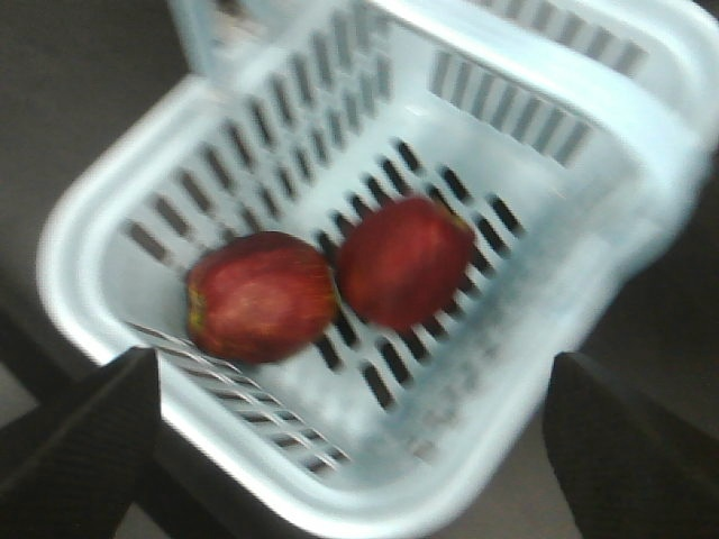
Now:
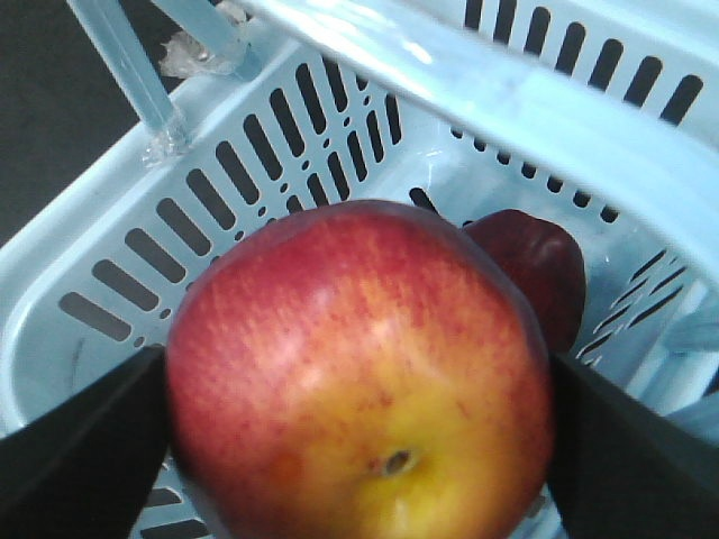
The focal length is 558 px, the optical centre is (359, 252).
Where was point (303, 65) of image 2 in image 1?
[320, 32]
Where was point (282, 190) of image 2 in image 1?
[295, 140]
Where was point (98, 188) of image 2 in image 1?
[161, 134]
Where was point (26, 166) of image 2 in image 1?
[32, 122]
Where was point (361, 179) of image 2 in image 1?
[355, 133]
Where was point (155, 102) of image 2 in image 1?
[210, 62]
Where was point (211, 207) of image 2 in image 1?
[240, 154]
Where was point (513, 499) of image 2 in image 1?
moved
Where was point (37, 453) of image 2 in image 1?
on the gripper
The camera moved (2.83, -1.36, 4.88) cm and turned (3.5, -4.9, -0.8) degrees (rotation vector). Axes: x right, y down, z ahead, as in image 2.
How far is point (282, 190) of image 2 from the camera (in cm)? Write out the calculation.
Same point in image 1: (295, 140)
Lens distortion: small
Corrected for the turn = (295, 140) rotated by (-3.5, 4.9, 0.8) degrees = (345, 175)
Disparity in x = 345 - 282 = 63 px
Pixels from centre = 345 - 359 = -14 px
Depth = (focal length × move right - pixels from centre × move ahead) / disparity = (558 × 2.83 - (-14) × 4.88) / 63 = (1579.14 - (-68.32)) / 63 = 1647.46 / 63 = 26.2 cm
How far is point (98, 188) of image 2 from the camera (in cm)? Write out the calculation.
Same point in image 1: (161, 134)
Lens distortion: small
Corrected for the turn = (161, 134) rotated by (-3.5, 4.9, 0.8) degrees = (216, 169)
Disparity in x = 216 - 98 = 118 px
Pixels from centre = 216 - 359 = -143 px
Depth = (focal length × move right - pixels from centre × move ahead) / disparity = (558 × 2.83 - (-143) × 4.88) / 118 = (1579.14 - (-697.84)) / 118 = 2276.98 / 118 = 19.3 cm
